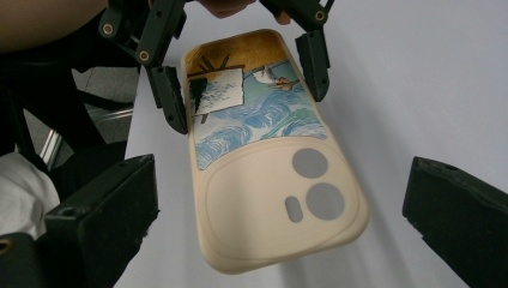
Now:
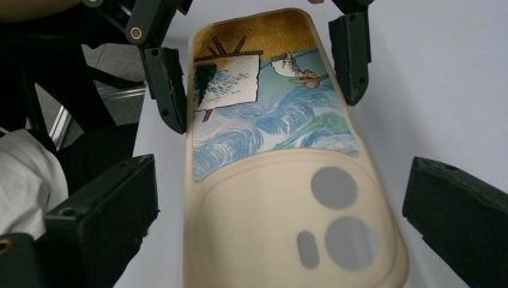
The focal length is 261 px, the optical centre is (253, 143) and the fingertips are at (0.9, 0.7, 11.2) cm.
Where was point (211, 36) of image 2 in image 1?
[200, 55]
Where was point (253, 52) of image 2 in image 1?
[236, 66]
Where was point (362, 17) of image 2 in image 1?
[319, 34]
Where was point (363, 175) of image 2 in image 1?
[331, 152]
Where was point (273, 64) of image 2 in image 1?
[254, 74]
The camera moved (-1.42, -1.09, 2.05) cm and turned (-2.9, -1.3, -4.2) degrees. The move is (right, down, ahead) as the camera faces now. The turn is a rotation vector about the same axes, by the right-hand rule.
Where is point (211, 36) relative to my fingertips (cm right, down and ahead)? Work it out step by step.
In image 1: (200, 55)
Lens distortion: small
Corrected for the turn = (200, 55) rotated by (2.9, 1.3, 4.2) degrees = (212, 37)
Parallax in x = 212 - 211 = 1 px, too small to triangulate
Depth: about 16.2 cm
Right of the camera = (x - centre x) * depth / focal length = (211 - 253) * 16.2 / 261 = -2.6 cm
Down from the camera = (y - centre y) * depth / focal length = (36 - 143) * 16.2 / 261 = -6.6 cm
From the fingertips = (right, down, depth) - fingertips = (-2.6, -6.6, 16.2) - (0.9, 0.7, 11.2) = (-3.5, -7.3, 5.0) cm
Is that point where the fingertips would close? no
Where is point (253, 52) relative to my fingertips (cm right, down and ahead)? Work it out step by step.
In image 1: (236, 66)
Lens distortion: small
Corrected for the turn = (236, 66) rotated by (2.9, 1.3, 4.2) degrees = (248, 51)
Parallax in x = 248 - 253 = -5 px, too small to triangulate
Depth: about 15.0 cm
Right of the camera = (x - centre x) * depth / focal length = (253 - 253) * 15.0 / 261 = 0.0 cm
Down from the camera = (y - centre y) * depth / focal length = (52 - 143) * 15.0 / 261 = -5.2 cm
From the fingertips = (right, down, depth) - fingertips = (0.0, -5.2, 15.0) - (0.9, 0.7, 11.2) = (-0.9, -5.9, 3.8) cm
Is that point where the fingertips would close? no
